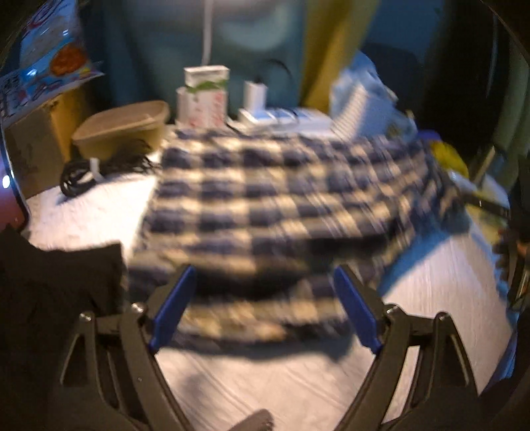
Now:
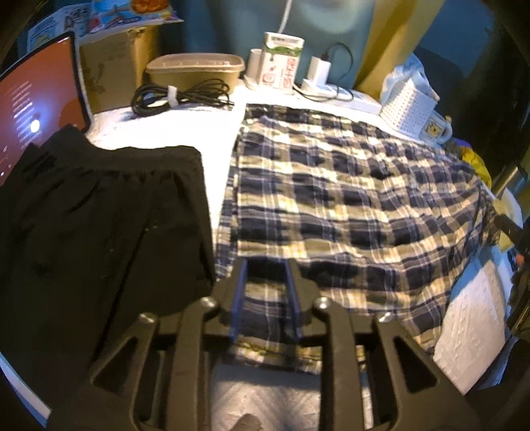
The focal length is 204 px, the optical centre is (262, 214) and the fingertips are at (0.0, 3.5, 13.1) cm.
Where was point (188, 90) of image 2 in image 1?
[112, 159]
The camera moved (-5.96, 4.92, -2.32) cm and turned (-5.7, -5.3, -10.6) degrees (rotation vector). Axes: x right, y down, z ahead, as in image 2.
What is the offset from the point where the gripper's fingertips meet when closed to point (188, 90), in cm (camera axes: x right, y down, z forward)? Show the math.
Match in image 1: (112, 159)
Lens distortion: too large to triangulate
Depth ≈ 24.2 cm
Right of the camera ≈ -10.8 cm
Down from the camera ≈ -18.0 cm
From the fingertips = (right, down, depth) - fingertips = (-10.8, -18.0, 24.2) - (0.0, 3.5, 13.1) = (-10.8, -21.5, 11.1) cm
Between the fingers? no
